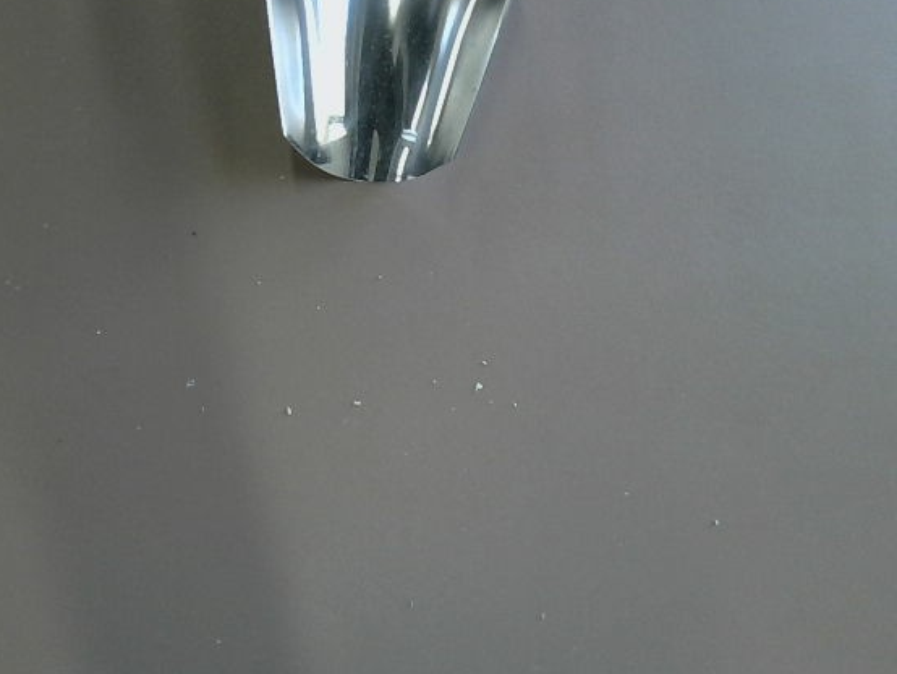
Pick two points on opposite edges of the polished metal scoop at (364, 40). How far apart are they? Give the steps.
True span ~ 8.5 cm
Edge pixels: (269, 40), (496, 40)
Span in the image = 496 - 269 = 227 px
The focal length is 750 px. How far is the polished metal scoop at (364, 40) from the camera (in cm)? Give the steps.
Distance from the camera = focal length * true span / span in the image = 750 * 8.5 / 227 = 28.1 cm
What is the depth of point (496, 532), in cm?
32.7
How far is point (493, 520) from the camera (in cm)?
32.7
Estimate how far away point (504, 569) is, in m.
0.328
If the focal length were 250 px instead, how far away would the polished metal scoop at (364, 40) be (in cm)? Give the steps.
Distance from the camera = focal length * true span / span in the image = 250 * 8.5 / 227 = 9.4 cm
